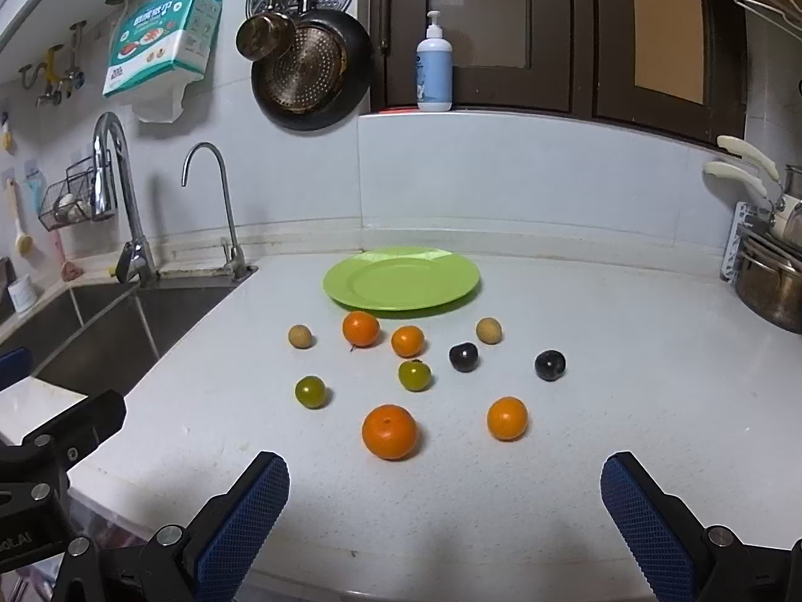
Compared with the large orange at (389, 433), the green plate at (389, 280) is, in distance from the camera, farther.
Pushing the green plate at (389, 280) to the smaller orange at (506, 416) moves it, in depth from the camera, closer
The way the green plate at (389, 280) must go, vertically in the frame, to land at the large orange at (389, 433) is down.
the depth move for the green plate at (389, 280) to reach the green fruit at (413, 372), relative to the camera, is closer
Sliding the smaller orange at (506, 416) over to the green plate at (389, 280) would move it in the image in this vertical direction: up.
The vertical direction in the picture that takes the green fruit at (413, 372) to the green plate at (389, 280) is up.
